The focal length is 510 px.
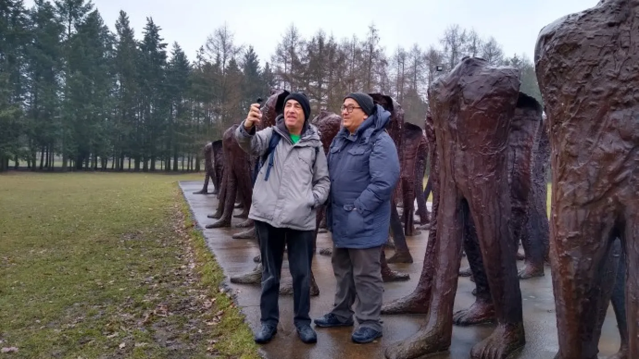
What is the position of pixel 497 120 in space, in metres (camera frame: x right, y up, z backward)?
(1.07, 0.35, -3.08)

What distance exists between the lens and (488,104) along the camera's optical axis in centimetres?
306

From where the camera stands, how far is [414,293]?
4.19 m

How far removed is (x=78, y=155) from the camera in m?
37.2

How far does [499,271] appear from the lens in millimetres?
3199

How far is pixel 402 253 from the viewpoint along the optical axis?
6.18 meters

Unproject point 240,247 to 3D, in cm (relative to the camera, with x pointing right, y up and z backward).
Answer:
(-112, -97, -726)

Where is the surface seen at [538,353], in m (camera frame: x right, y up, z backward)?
(1.43, -1.13, -3.33)

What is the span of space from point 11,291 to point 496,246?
4.98 meters

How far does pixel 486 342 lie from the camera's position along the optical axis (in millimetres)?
3246

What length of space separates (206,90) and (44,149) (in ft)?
38.8

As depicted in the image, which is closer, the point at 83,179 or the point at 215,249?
the point at 215,249

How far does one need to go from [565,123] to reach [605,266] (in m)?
0.68

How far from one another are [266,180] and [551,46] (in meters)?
2.07

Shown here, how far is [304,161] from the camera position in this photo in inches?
146

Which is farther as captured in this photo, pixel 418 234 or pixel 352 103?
pixel 418 234

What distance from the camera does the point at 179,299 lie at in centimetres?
514

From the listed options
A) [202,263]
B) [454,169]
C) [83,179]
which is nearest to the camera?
[454,169]

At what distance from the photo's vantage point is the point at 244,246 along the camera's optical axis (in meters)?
7.35

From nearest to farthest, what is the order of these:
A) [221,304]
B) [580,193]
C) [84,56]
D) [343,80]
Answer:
[580,193] < [221,304] < [343,80] < [84,56]

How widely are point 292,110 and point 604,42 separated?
208 cm

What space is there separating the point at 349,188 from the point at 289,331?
3.86ft

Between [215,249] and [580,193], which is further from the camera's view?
[215,249]
